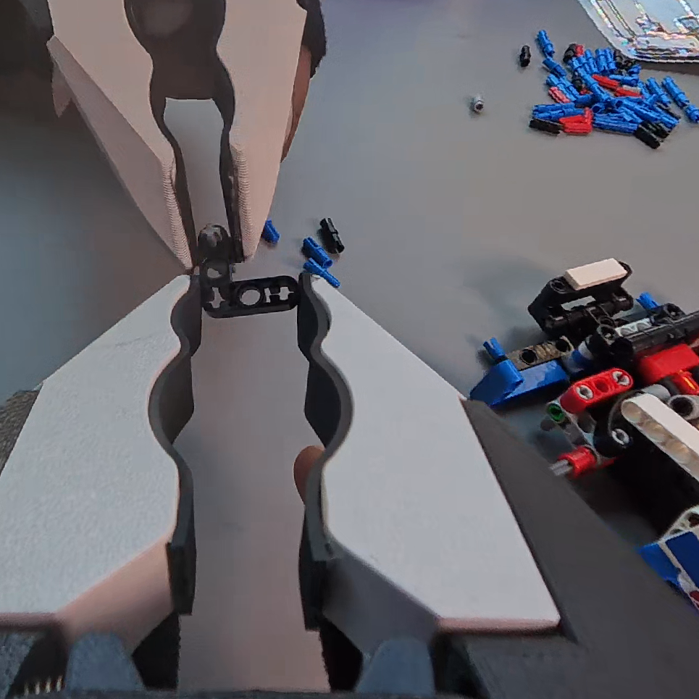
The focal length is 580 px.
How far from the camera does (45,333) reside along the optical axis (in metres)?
0.184

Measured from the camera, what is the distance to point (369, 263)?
242mm

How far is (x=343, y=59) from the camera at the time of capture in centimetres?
32.0

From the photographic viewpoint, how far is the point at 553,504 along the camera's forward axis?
8.2 cm

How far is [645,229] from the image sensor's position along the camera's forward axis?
302 millimetres

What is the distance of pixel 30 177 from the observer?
217mm

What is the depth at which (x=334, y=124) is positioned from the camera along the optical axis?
28.7 centimetres

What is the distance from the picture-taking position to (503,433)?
3.65 inches

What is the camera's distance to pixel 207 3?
154mm
